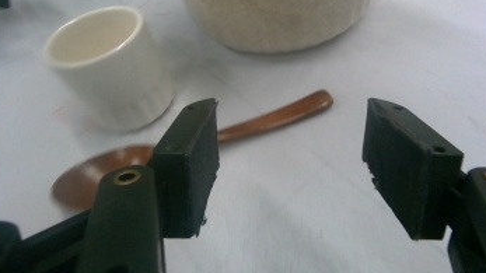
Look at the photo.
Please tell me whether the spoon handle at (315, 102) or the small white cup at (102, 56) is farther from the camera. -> spoon handle
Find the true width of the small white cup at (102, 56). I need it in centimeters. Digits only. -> 5.6
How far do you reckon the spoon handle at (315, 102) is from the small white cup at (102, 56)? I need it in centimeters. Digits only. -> 13.8
